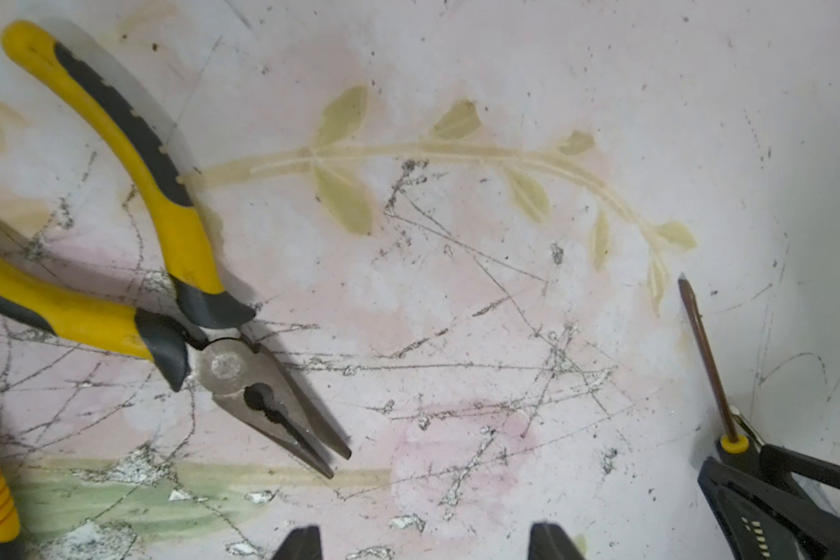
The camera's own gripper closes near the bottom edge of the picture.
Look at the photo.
Operator: From the jaws, how far left or right is the brown shaft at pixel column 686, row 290 in centimetres? Return JSON. Count left as positive.
Robot: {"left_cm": -13.4}
Operator: How far back from the lens is the brown shaft in centimetres? Return JSON.
Robot: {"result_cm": 24.6}
